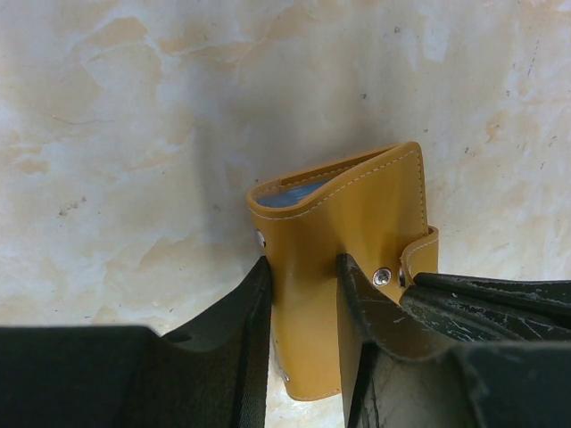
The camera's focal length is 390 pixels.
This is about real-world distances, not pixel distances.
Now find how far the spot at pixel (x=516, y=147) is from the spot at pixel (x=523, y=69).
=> 0.038 metres
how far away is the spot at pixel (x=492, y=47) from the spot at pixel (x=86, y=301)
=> 0.187 metres
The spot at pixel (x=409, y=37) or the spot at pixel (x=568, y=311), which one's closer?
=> the spot at pixel (x=568, y=311)
